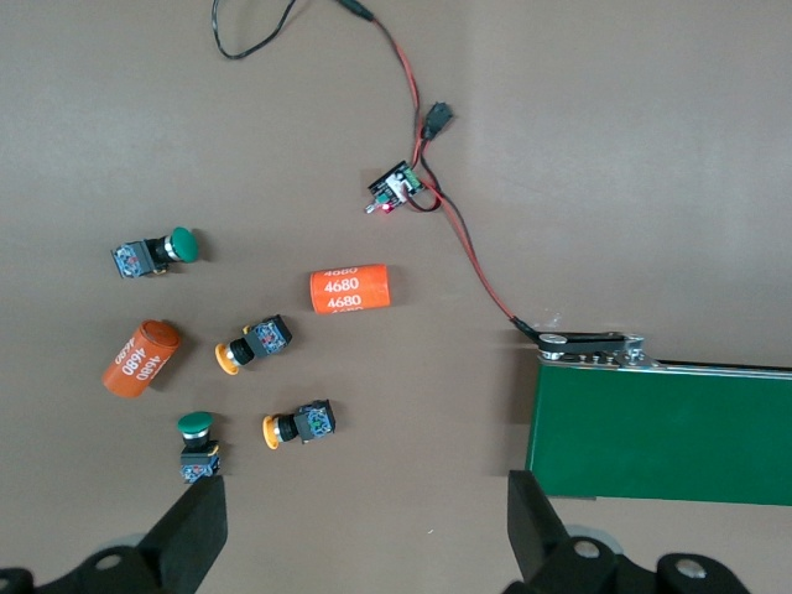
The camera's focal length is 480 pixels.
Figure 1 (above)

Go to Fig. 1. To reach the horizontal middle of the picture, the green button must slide right.
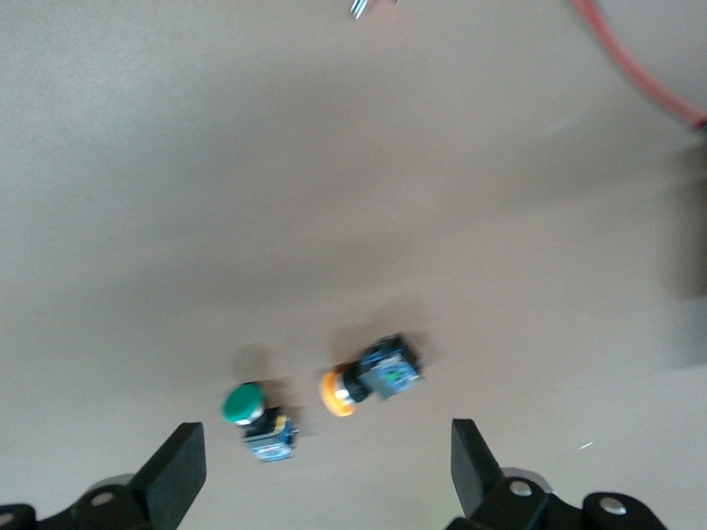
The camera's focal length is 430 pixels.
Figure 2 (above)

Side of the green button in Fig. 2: left.
